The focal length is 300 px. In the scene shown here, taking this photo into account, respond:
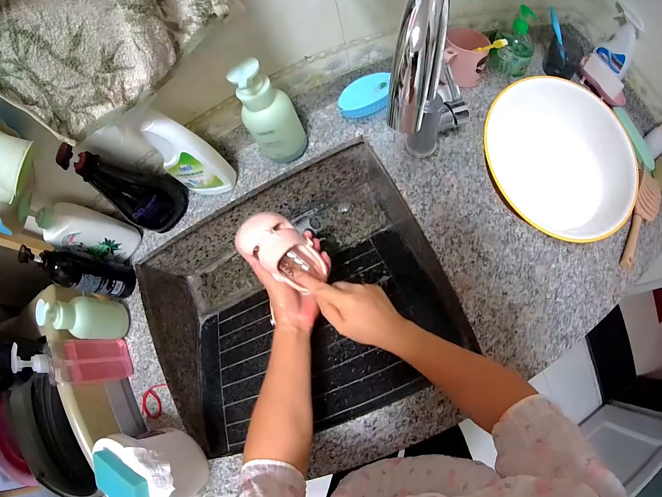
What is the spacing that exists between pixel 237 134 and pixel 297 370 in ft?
1.280

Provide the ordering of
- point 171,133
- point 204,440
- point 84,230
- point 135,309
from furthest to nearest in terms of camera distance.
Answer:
point 135,309 → point 204,440 → point 84,230 → point 171,133

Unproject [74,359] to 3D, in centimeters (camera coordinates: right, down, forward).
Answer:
(-43.2, 18.3, 33.9)

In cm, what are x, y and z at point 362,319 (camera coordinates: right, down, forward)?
(3.8, 8.5, 35.3)

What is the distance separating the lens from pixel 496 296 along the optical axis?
1.257ft

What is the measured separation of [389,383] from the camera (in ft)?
1.364

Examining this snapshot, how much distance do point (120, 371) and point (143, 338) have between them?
0.102 metres

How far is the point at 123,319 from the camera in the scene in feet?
1.520

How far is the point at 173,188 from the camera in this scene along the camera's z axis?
0.480 metres

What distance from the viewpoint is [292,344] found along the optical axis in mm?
394

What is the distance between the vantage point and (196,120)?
0.408m

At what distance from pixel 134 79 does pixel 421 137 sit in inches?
15.05

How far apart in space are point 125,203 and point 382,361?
489 mm

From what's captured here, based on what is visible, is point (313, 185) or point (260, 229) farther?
point (313, 185)

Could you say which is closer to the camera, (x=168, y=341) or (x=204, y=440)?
(x=204, y=440)

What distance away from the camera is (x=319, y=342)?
0.521 m

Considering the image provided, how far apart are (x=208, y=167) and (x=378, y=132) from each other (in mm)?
283

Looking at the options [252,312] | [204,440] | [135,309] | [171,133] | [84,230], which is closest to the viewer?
[171,133]

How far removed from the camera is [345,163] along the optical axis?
1.864 ft

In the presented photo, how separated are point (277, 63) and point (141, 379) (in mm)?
593

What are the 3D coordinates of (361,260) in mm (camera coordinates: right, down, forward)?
(61, 25, 605)

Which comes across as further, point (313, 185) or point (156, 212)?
point (313, 185)

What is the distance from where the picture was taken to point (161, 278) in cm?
58.5
